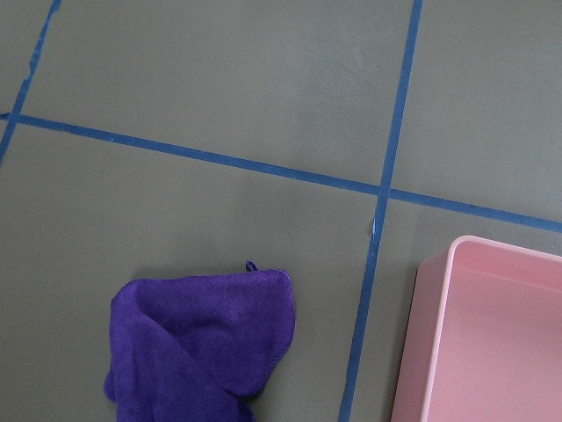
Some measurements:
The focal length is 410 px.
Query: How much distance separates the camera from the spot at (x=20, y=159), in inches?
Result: about 16.9 in
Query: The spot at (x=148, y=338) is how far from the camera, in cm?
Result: about 35.4 cm
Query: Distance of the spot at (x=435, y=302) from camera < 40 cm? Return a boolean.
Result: true
